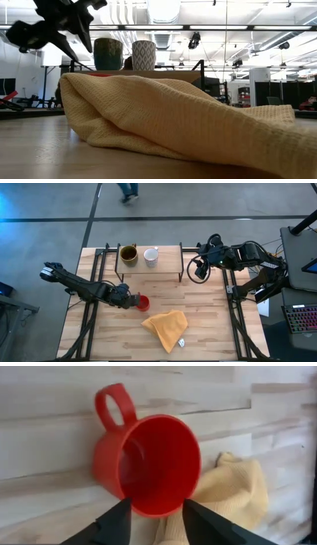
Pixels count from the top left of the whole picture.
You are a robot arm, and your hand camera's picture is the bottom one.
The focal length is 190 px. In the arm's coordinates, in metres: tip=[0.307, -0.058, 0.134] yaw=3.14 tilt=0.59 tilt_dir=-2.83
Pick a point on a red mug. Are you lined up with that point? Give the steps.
Red mug: at (148, 462)
Going straight down, the gripper lands at: (84, 472)
Error right in the picture ≈ 0.075 m
Error up in the picture ≈ 0.009 m
Picture right, in the arm's axes = (cos(yaw), sin(yaw)) = (cos(3.14), sin(3.14)) = (-1.000, 0.002)
Picture up, in the arm's axes = (-sin(yaw), cos(yaw)) = (-0.002, -1.000)
Move = error right × picture right + error up × picture up = 0.075 × (-1.000, 0.002) + 0.009 × (-0.002, -1.000) = (-0.075, -0.009) m
New position = tip + move = (0.307, -0.058) + (-0.075, -0.009) = (0.232, -0.067) m
Distance to move = √((-0.075)² + (-0.009)²) = 0.076 m
Lined up (within 0.02 m)? 0.076 ≥ 0.02, so no
